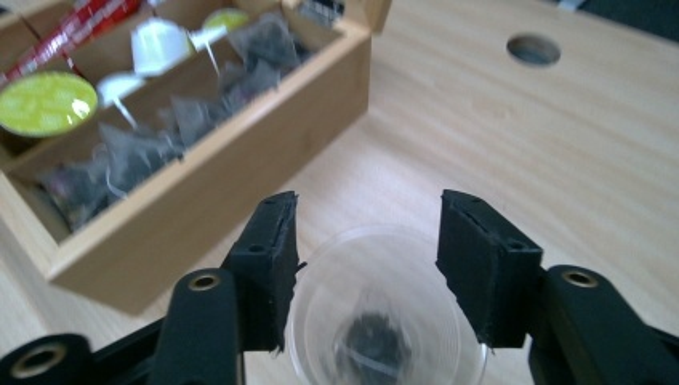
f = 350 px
Depth-wise, of the surface at (x=74, y=161) and the surface at (x=535, y=166), the nearer is the surface at (x=74, y=161).
Of the surface at (x=292, y=101) and the surface at (x=100, y=40), the one nearer the lens is the surface at (x=292, y=101).
When the surface at (x=79, y=286) and the surface at (x=269, y=146) are compared by distance to the camera, the closer is the surface at (x=79, y=286).
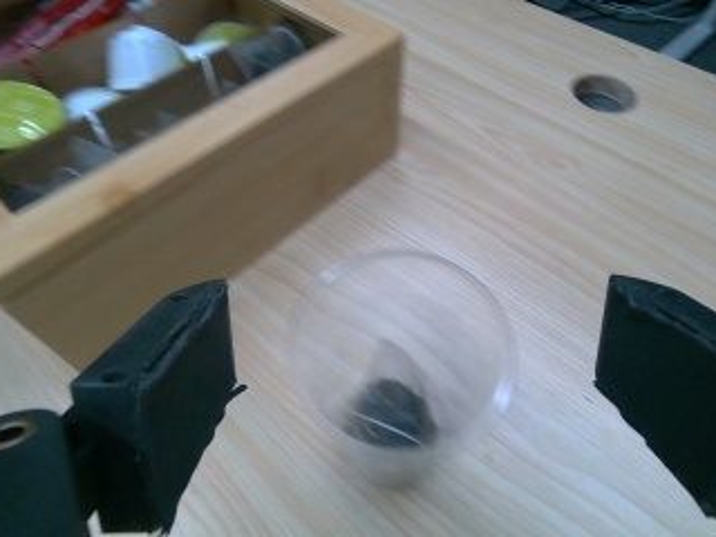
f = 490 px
Depth-wise, of the surface at (x=332, y=390) and the surface at (x=645, y=262), the nearer is the surface at (x=332, y=390).
Of the surface at (x=291, y=99) and the surface at (x=164, y=424), the one nearer the lens is the surface at (x=164, y=424).
When the surface at (x=464, y=260) and the surface at (x=291, y=88) are compared by distance to the camera, the closer is the surface at (x=291, y=88).
